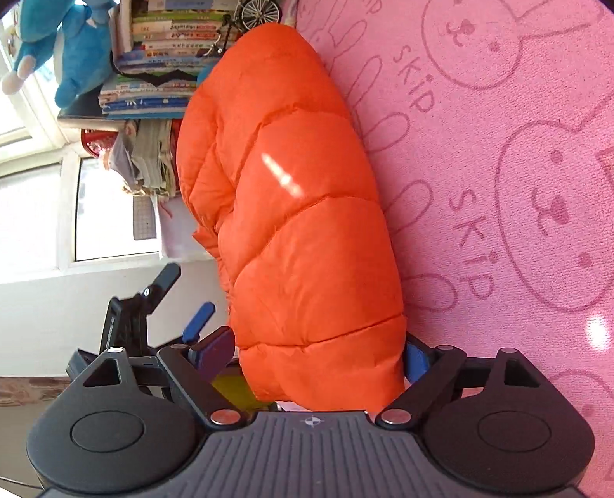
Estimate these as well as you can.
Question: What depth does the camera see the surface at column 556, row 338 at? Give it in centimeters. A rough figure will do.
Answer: Approximately 8 centimeters

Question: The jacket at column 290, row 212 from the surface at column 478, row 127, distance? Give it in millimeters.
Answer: Approximately 101 millimeters

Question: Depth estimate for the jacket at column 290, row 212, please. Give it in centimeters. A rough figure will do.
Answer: Approximately 13 centimeters

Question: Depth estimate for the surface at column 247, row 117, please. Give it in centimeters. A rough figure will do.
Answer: Approximately 16 centimeters

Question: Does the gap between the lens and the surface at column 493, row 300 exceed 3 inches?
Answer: Yes

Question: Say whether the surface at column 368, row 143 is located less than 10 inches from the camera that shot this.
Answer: Yes

